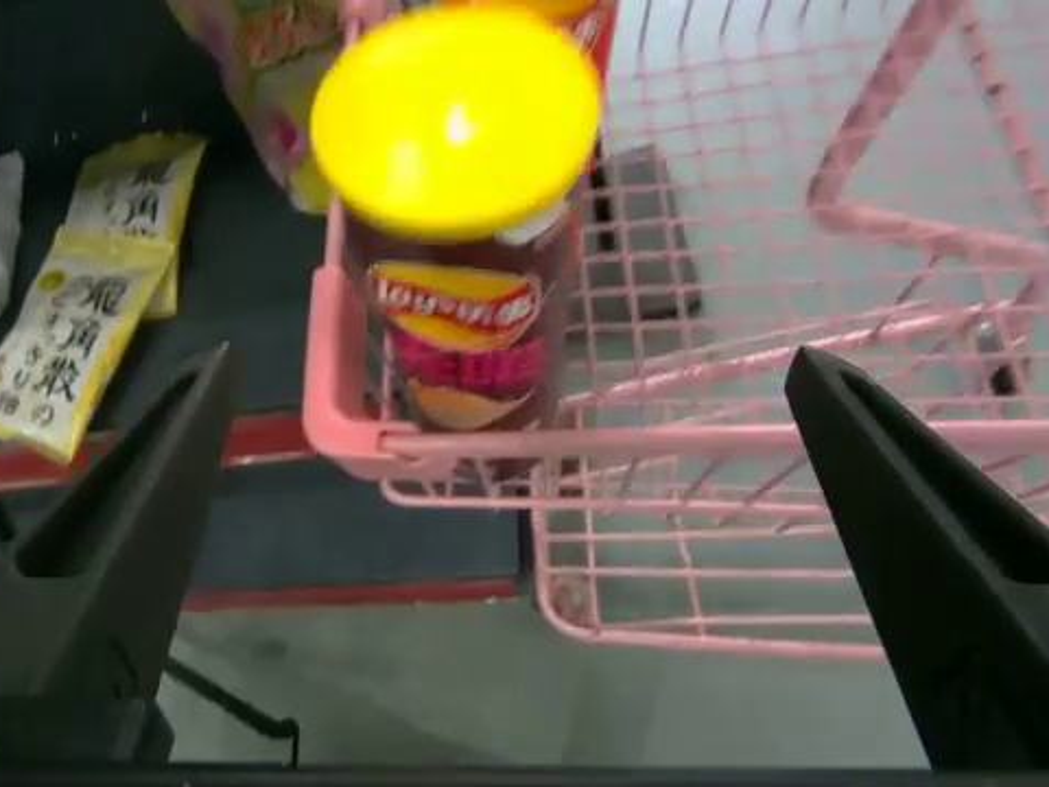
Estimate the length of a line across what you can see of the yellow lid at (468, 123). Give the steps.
Physical span ≈ 6.6 cm
Edge pixels: (311, 123), (597, 123)
Span in pixels = 597 − 311 = 286 px
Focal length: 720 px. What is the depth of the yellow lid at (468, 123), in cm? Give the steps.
Depth = focal length × physical span ÷ span in pixels = 720 × 6.6 ÷ 286 = 16.6 cm
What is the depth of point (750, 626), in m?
0.825
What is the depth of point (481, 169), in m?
0.155
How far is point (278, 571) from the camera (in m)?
0.911
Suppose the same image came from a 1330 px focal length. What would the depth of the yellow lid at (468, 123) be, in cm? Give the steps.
Depth = focal length × physical span ÷ span in pixels = 1330 × 6.6 ÷ 286 = 30.7 cm
